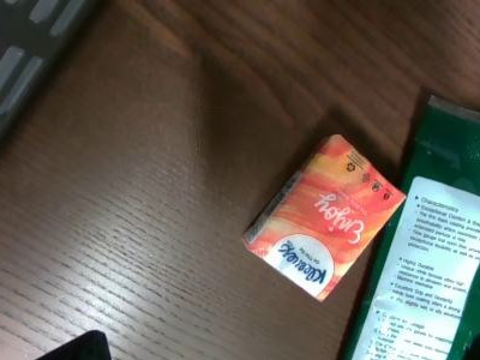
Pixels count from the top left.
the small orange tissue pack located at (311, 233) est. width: 7.4 cm
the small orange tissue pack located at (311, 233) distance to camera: 20.2 cm
